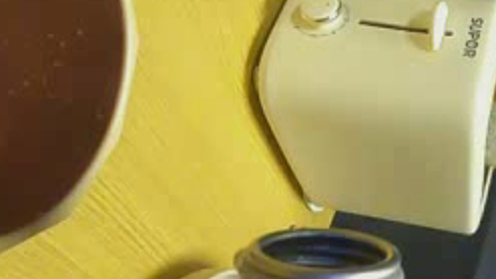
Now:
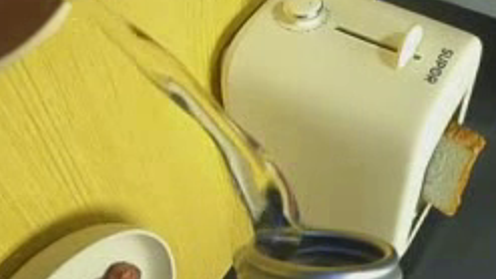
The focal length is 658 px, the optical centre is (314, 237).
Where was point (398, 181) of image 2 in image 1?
[463, 160]
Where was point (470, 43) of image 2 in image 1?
[495, 5]
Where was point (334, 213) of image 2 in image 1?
[400, 202]
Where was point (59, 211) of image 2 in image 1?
[143, 275]
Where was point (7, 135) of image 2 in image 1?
[74, 216]
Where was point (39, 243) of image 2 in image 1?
out of view
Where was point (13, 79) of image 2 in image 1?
hidden
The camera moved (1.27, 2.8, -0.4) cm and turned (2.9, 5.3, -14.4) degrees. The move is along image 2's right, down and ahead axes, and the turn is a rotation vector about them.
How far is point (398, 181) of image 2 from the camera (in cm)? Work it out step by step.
Match in image 1: (463, 160)
Lens distortion: too large to triangulate
Depth ≈ 44.4 cm
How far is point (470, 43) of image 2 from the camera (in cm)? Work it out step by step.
Match in image 1: (495, 5)
Lens distortion: too large to triangulate
Depth ≈ 43.2 cm
